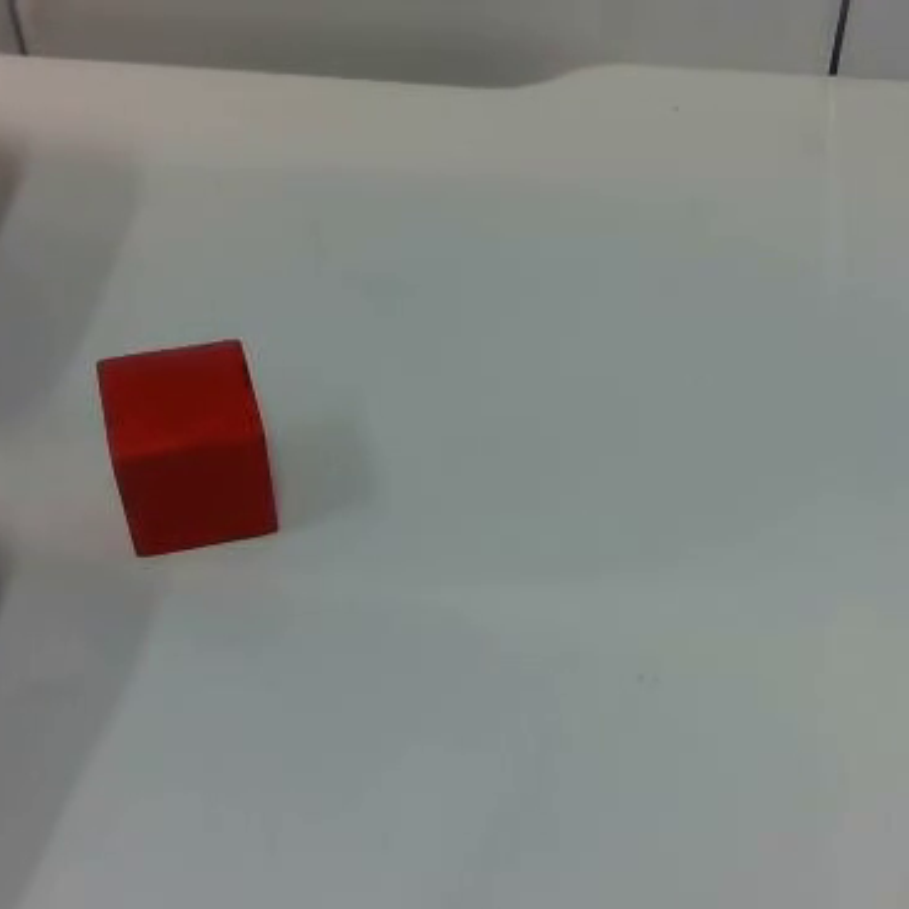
Prompt: please estimate depth for the red cube
(Unit: meters)
Response: The camera is 0.486 m from the red cube.

Prompt: Does a 0.1 m opening suffice to grasp the red cube across its width? (yes/no)
Response: yes

